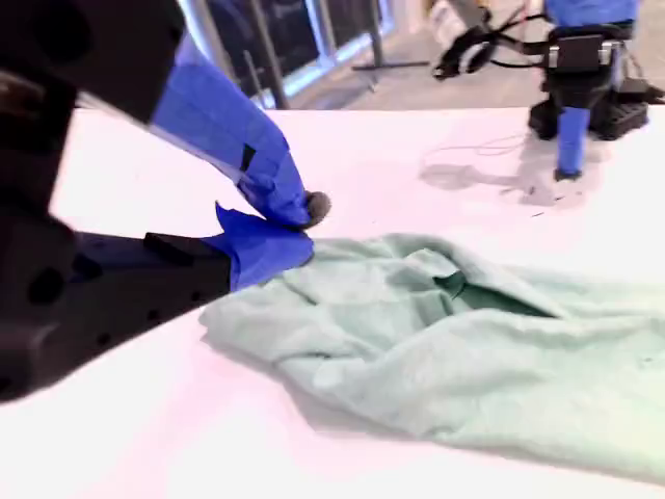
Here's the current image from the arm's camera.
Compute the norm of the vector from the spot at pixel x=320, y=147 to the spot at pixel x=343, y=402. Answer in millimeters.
269 mm
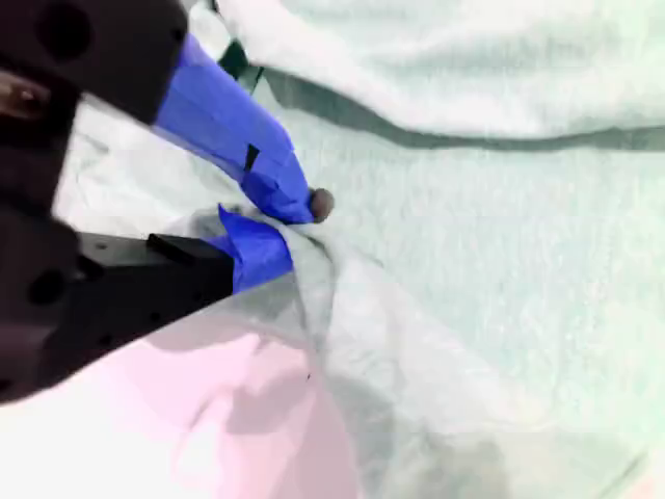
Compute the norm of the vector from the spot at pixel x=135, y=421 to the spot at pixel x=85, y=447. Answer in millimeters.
48 mm
